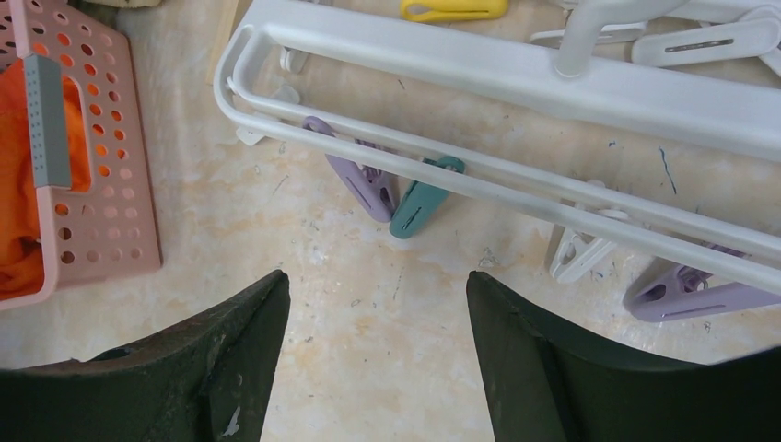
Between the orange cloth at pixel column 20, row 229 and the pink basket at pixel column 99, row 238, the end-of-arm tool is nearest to the pink basket.
